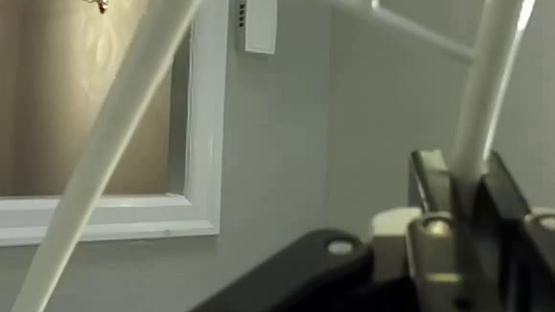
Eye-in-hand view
- the point at <262, 244> distance from viewpoint: 2.07 m
- lens-to-point at <516, 105> distance: 1.59 m
- range to the point at <456, 26>: 1.77 m
